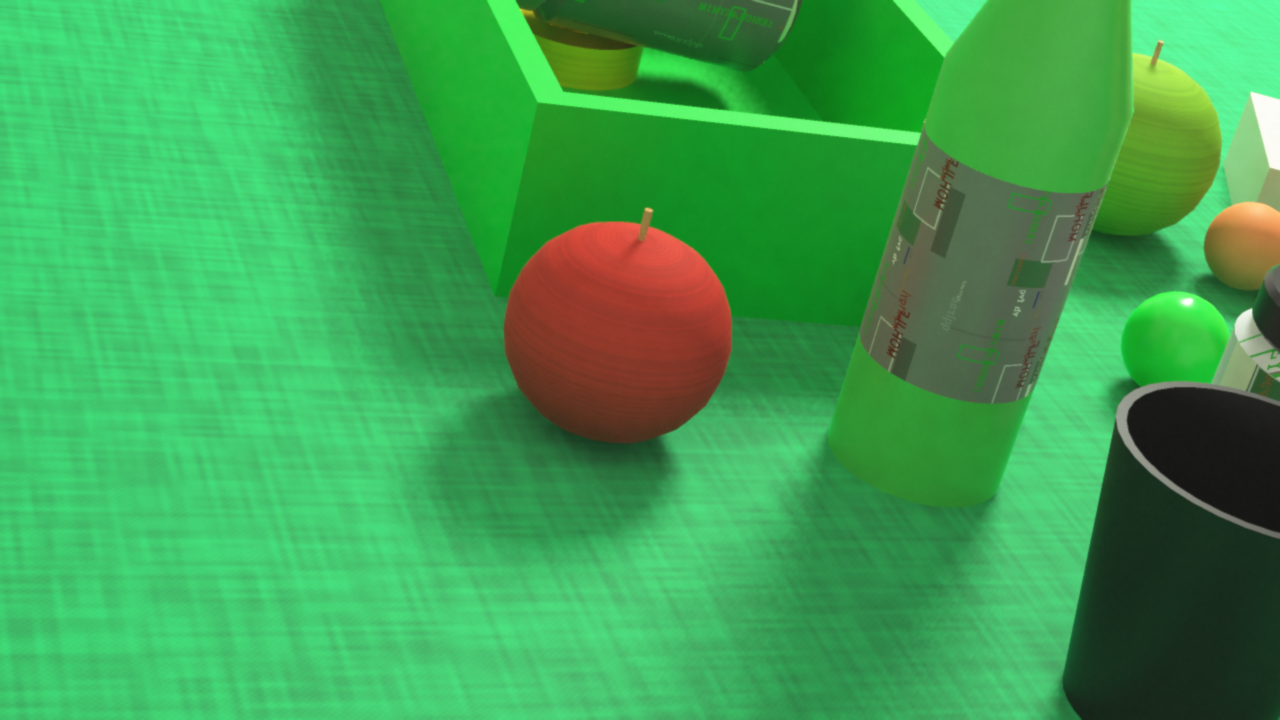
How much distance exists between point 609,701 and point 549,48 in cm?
42.6

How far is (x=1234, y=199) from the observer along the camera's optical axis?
1.024 metres

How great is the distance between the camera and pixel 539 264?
2.251 feet

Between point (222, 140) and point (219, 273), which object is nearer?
point (219, 273)

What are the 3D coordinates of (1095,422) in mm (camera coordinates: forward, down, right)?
(800, 23, 164)

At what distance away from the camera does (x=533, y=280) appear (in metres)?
0.684

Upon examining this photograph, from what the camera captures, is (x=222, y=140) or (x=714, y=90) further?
(x=714, y=90)

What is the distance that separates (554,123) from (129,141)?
175mm

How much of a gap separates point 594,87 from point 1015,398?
317 mm

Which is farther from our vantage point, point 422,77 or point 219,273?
point 422,77

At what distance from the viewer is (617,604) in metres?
0.631

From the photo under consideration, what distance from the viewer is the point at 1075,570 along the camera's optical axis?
0.705 m

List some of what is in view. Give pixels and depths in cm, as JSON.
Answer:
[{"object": "ball", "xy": [1243, 244], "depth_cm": 91.7}]

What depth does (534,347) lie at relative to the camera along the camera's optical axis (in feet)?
2.225

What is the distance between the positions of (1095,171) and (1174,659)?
0.155 metres

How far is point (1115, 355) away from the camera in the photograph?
853 millimetres

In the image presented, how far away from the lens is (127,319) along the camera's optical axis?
0.708 metres

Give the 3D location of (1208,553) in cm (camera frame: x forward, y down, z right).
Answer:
(58.0, 5.1, 14.9)
